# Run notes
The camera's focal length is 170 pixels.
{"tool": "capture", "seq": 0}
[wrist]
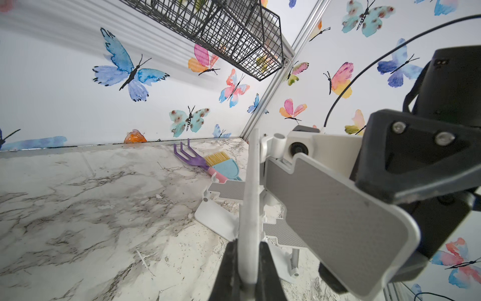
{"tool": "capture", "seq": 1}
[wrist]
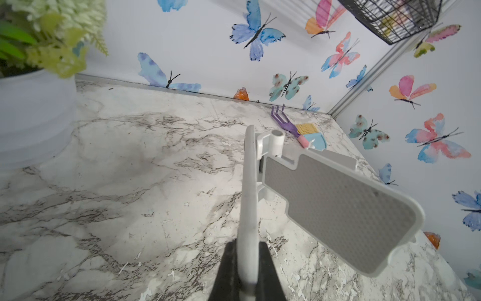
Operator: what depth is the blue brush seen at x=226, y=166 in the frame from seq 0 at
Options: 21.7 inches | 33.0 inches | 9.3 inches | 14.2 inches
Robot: 21.7 inches
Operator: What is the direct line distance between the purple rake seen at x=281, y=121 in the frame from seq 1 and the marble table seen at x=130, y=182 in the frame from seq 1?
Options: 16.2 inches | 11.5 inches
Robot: 16.2 inches
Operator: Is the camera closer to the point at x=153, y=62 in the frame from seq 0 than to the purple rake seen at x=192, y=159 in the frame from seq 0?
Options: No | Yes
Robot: Yes
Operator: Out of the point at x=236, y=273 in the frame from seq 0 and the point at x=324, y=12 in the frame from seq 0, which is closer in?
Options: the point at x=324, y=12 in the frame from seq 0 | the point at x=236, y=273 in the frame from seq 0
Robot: the point at x=236, y=273 in the frame from seq 0
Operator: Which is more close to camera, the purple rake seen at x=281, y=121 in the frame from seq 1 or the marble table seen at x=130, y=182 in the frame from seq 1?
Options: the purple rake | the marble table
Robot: the marble table
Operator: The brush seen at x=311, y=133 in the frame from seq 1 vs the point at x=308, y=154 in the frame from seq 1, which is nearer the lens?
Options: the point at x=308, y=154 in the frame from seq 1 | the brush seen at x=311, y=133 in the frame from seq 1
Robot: the point at x=308, y=154 in the frame from seq 1
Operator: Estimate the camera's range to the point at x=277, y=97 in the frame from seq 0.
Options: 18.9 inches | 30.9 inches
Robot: 30.9 inches
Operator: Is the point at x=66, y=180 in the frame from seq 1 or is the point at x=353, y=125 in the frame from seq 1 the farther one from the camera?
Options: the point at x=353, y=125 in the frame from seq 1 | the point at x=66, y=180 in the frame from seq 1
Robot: the point at x=353, y=125 in the frame from seq 1
